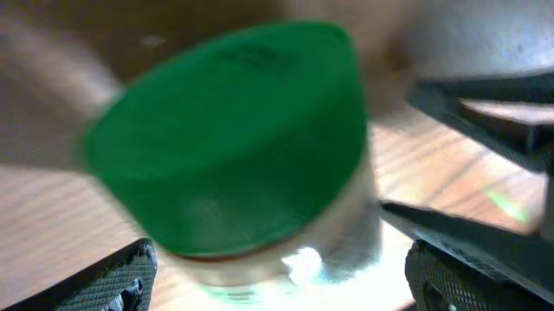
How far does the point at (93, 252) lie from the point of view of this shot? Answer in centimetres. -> 12.2
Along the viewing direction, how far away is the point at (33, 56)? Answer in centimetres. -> 7.9
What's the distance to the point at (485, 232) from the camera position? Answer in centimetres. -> 8.2
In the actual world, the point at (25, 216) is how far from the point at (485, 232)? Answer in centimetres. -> 15.6
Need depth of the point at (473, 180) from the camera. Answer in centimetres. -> 20.0
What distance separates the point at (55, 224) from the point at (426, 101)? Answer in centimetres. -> 16.0
